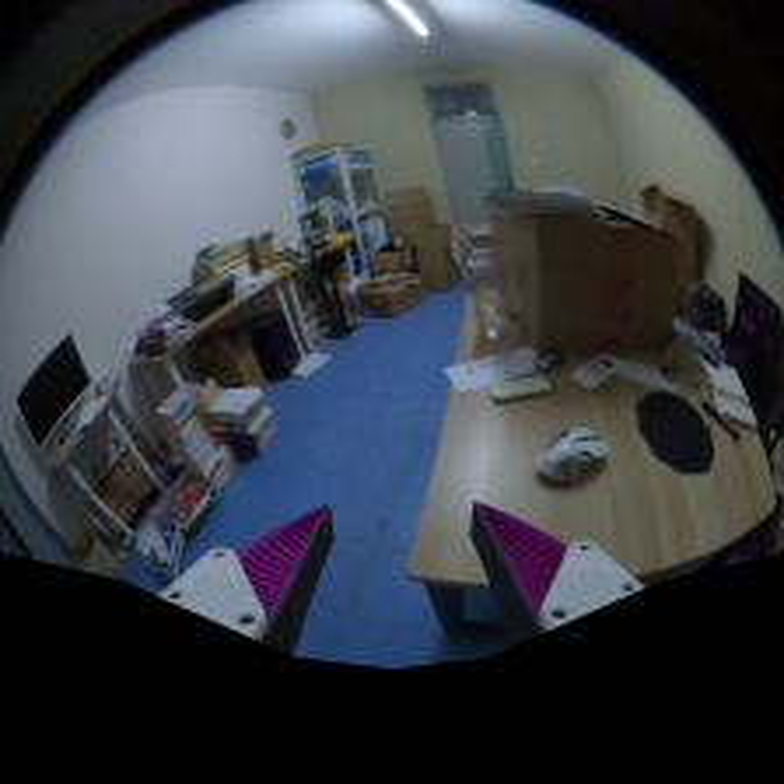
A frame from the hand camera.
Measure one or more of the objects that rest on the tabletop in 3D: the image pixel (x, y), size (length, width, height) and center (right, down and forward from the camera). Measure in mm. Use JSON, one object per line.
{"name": "white computer mouse", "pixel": [575, 449], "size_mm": [117, 63, 46], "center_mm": [262, 93, 379]}

